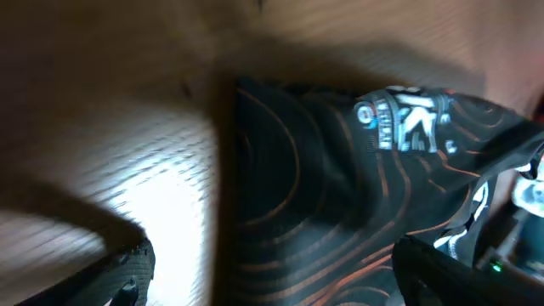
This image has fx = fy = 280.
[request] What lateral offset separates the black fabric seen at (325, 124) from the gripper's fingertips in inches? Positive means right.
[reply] +0.7
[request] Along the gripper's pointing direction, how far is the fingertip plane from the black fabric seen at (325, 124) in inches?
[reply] 0.5
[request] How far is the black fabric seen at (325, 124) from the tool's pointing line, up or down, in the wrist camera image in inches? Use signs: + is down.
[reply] -1.6
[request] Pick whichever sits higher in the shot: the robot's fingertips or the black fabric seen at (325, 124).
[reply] the black fabric seen at (325, 124)
